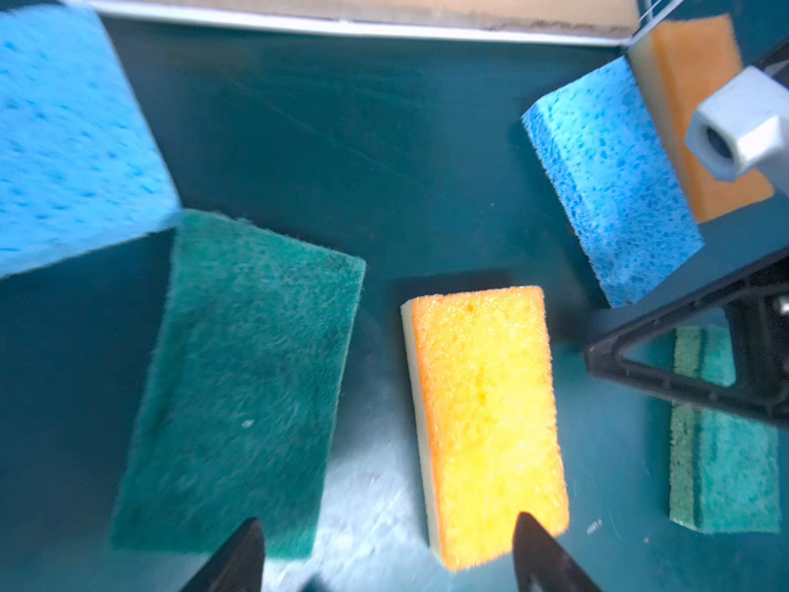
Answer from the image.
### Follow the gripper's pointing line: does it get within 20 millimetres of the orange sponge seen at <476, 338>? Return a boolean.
False

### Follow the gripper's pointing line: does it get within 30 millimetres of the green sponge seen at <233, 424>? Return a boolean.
False

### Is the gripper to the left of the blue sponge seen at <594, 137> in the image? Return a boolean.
True

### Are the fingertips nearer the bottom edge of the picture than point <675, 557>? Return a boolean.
False.

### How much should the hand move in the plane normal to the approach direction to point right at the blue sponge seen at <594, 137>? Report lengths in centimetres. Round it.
Move 12 centimetres right and 9 centimetres up.

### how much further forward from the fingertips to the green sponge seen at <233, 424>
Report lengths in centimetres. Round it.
3 centimetres more.

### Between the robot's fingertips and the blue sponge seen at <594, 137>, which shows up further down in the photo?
The robot's fingertips are further down in the photo.

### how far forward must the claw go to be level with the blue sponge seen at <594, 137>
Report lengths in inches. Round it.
Looks like 6 inches.

